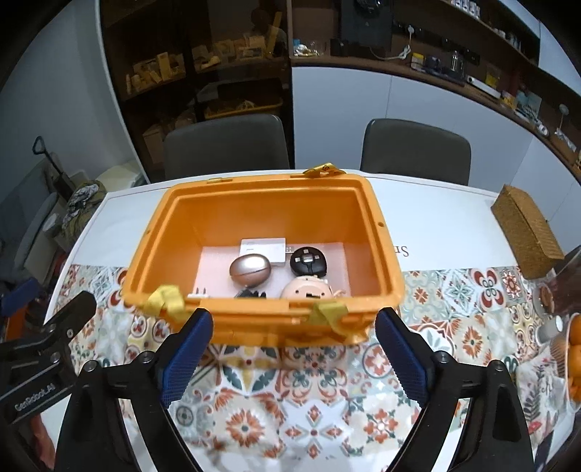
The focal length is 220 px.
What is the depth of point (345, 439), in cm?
21.1
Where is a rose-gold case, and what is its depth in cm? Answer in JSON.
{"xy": [250, 271], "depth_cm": 31.9}
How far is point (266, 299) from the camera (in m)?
0.187
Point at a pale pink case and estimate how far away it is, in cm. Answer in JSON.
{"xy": [308, 291], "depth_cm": 27.9}
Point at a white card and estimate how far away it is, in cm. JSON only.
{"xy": [263, 249], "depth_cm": 36.1}
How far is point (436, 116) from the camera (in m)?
0.723
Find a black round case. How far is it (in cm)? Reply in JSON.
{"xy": [309, 262], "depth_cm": 33.4}
